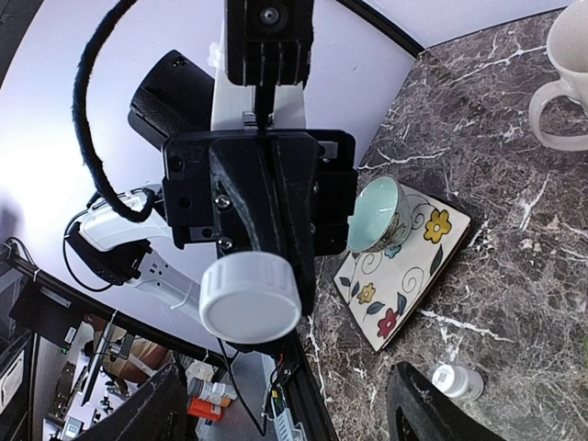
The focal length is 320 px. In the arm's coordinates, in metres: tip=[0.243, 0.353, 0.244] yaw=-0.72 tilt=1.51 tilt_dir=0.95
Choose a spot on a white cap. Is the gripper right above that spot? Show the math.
White cap: pixel (250, 299)
Going straight down, the gripper lands at: (535, 420)
Gap right in the image ≈ 0.023 m, ignoring height (the point only appears left of the landing spot because of the viewpoint)
Gap up in the image ≈ 0.006 m
Image right, in the arm's axes = (cos(yaw), sin(yaw)) = (cos(-0.72), sin(-0.72)) = (0.752, -0.659)
Image up, in the arm's axes = (-sin(yaw), cos(yaw)) = (0.659, 0.752)
Move = gap right · image right + gap up · image up = 0.023 · (0.752, -0.659) + 0.006 · (0.659, 0.752) = (0.021, -0.011) m
New position = tip + move = (0.243, 0.353) + (0.021, -0.011) = (0.264, 0.342) m
Length of the move = √(0.021² + (-0.011)²) = 0.024 m
Lined up (within 0.02 m)? 0.024 ≥ 0.02, so no
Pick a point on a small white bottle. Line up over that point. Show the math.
Small white bottle: pixel (460, 383)
Going straight down, the gripper lands at: (535, 420)
Gap right in the image ≈ -0.037 m
Gap up in the image ≈ 0.057 m
Image right, in the arm's axes = (cos(yaw), sin(yaw)) = (cos(-0.72), sin(-0.72)) = (0.752, -0.659)
Image up, in the arm's axes = (-sin(yaw), cos(yaw)) = (0.659, 0.752)
Move = gap right · image right + gap up · image up = -0.037 · (0.752, -0.659) + 0.057 · (0.659, 0.752) = (0.010, 0.067) m
New position = tip + move = (0.243, 0.353) + (0.010, 0.067) = (0.253, 0.420) m
Length of the move = √(0.010² + 0.067²) = 0.068 m
Lined up already (within 0.02 m)? 0.068 ≥ 0.02, so no
